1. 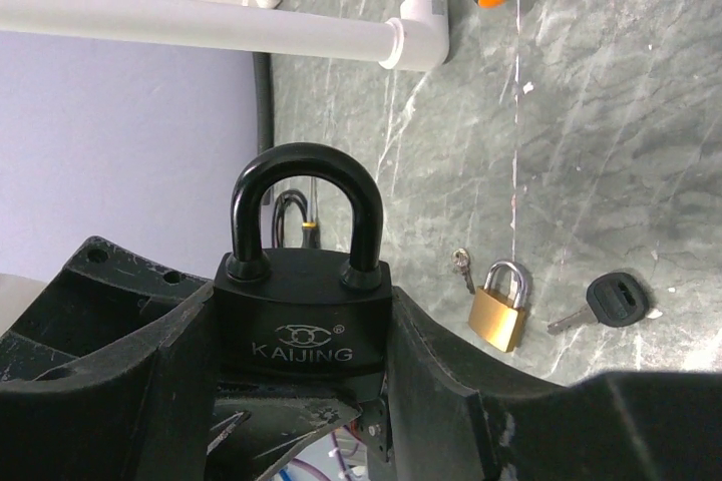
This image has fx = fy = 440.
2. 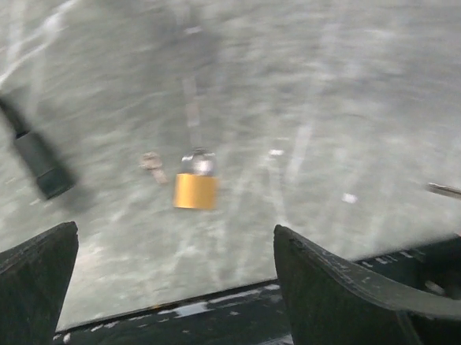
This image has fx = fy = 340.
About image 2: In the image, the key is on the left.
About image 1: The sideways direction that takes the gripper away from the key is left.
